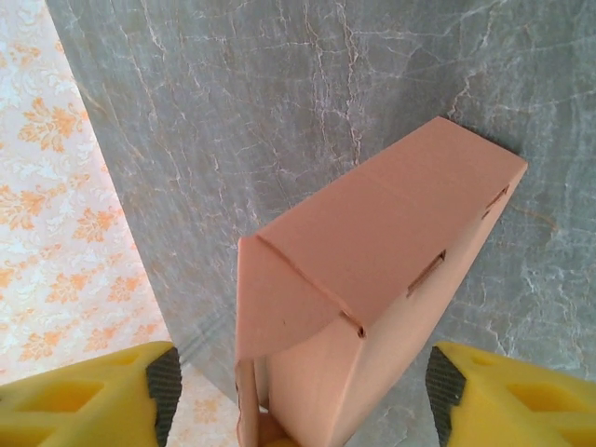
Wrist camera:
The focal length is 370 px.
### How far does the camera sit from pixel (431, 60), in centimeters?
About 14.5 centimeters.

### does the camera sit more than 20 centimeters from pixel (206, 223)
yes

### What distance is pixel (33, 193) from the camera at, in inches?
The camera is 15.2 inches from pixel (33, 193).

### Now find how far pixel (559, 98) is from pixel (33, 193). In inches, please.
It's about 18.1 inches.

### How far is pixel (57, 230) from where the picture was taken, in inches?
Maybe 16.9 inches.

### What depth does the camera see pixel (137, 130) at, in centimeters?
The camera is 33.3 centimeters from pixel (137, 130).

